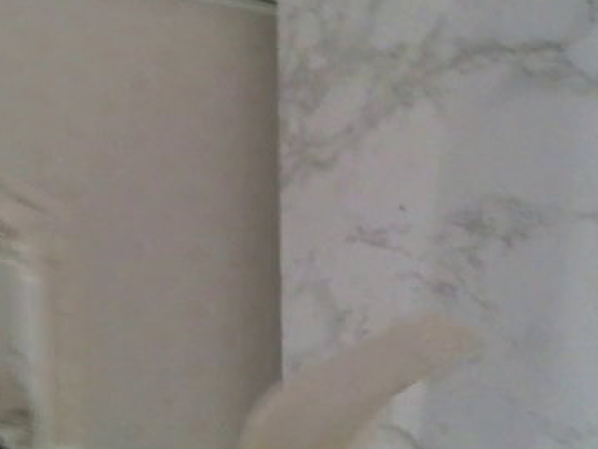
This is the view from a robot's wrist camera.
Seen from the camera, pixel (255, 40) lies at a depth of 33.4 in.
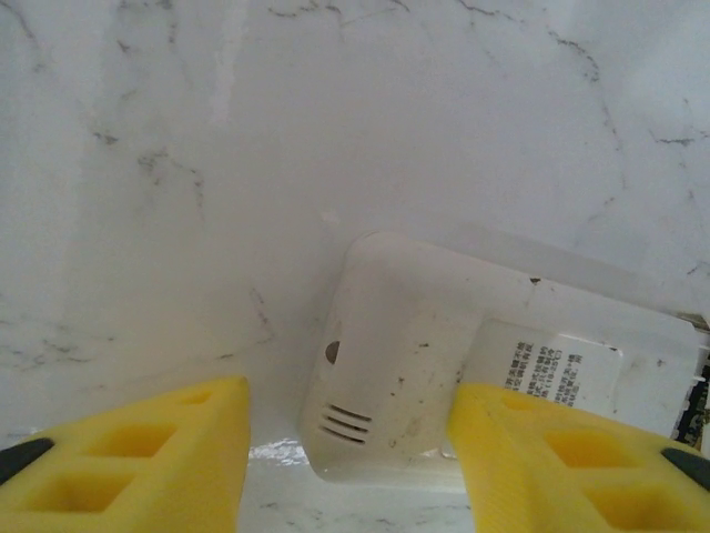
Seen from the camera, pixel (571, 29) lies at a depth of 4.0 in.
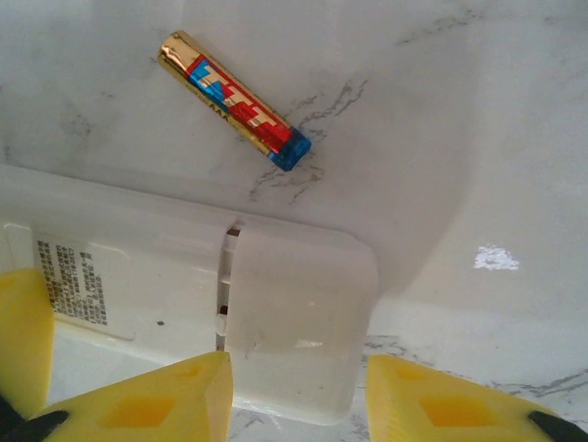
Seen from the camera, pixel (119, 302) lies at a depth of 4.4 in.
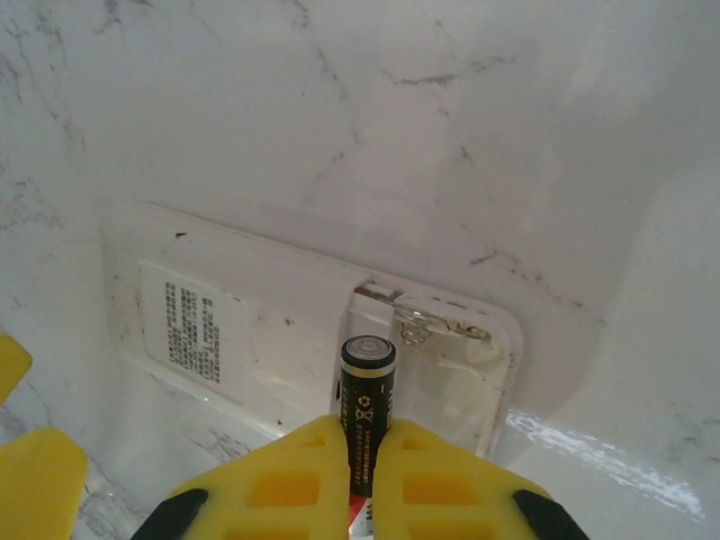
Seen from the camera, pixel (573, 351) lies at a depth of 3.6 in.
